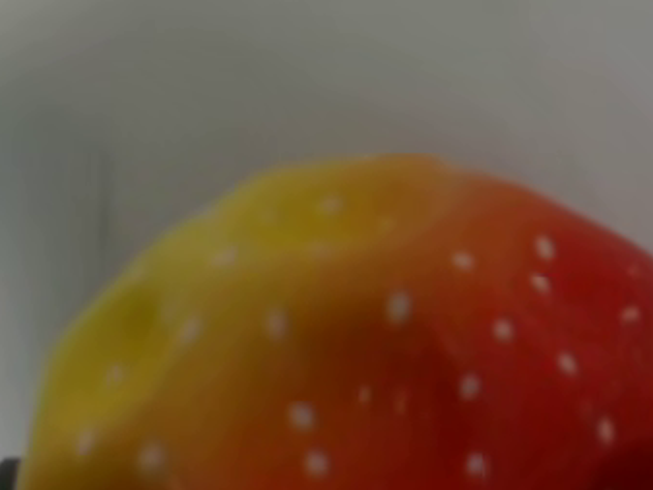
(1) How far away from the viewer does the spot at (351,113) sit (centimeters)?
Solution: around 13.0 cm
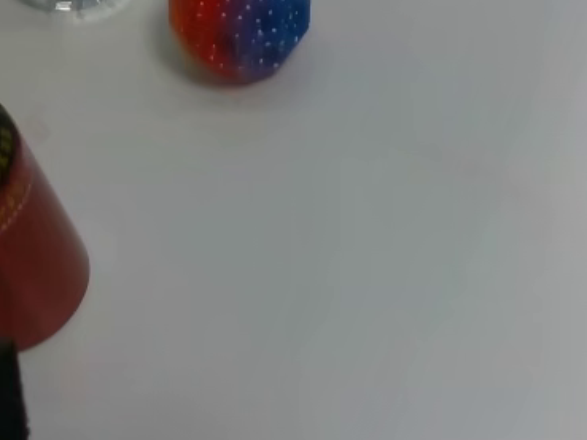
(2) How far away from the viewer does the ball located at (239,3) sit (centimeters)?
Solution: around 41.8 cm
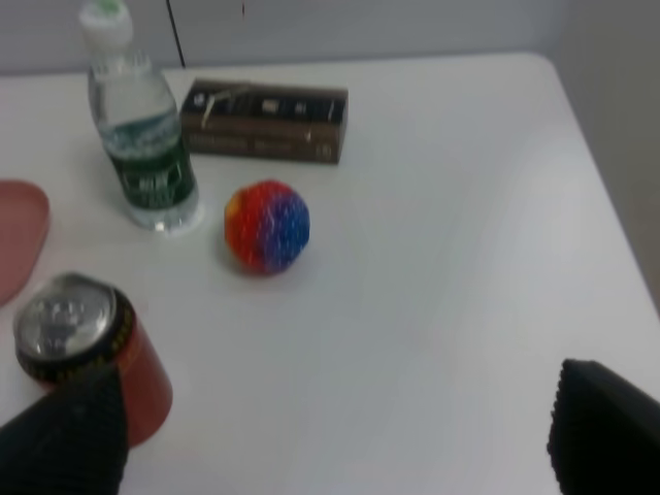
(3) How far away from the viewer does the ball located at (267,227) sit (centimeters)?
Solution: around 45.2 cm
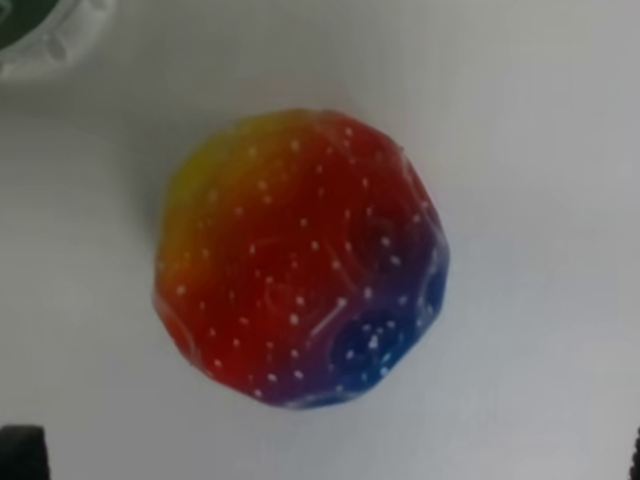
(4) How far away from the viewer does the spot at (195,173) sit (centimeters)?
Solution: around 17.5 cm
